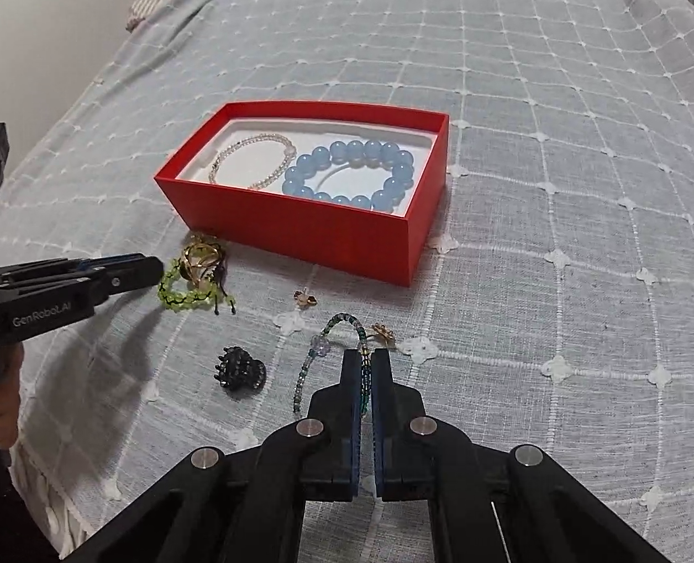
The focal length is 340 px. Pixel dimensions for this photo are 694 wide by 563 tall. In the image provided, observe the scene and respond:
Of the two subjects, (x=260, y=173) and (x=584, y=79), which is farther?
(x=584, y=79)

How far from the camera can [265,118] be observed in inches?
9.44

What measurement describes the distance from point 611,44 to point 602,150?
0.400m

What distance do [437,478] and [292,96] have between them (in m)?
0.387

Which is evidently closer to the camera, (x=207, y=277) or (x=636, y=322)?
(x=636, y=322)

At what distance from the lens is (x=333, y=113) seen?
0.217 metres

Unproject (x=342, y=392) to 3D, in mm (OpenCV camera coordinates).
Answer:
(-2, 32, 96)

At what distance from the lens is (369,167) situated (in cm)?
19.2

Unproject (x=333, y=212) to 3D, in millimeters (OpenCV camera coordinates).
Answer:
(-7, -33, 160)

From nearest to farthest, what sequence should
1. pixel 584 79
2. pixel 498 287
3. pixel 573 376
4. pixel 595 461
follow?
1. pixel 595 461
2. pixel 573 376
3. pixel 498 287
4. pixel 584 79

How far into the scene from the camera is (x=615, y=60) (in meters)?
0.337

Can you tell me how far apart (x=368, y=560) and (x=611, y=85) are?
566 mm

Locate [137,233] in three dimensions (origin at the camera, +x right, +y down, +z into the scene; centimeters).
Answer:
(-18.5, -4.1, 25.7)

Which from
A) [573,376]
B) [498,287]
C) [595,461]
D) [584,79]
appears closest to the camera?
[595,461]

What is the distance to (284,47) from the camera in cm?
46.5

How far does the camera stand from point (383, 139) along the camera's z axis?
8.05 inches

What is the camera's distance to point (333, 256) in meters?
0.194

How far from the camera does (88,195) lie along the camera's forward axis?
12.59 inches

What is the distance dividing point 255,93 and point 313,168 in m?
0.255

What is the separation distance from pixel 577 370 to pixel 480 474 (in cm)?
12.5

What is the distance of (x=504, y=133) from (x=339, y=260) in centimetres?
19.6

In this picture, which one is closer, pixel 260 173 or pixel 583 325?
pixel 583 325

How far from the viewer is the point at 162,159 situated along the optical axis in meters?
0.318
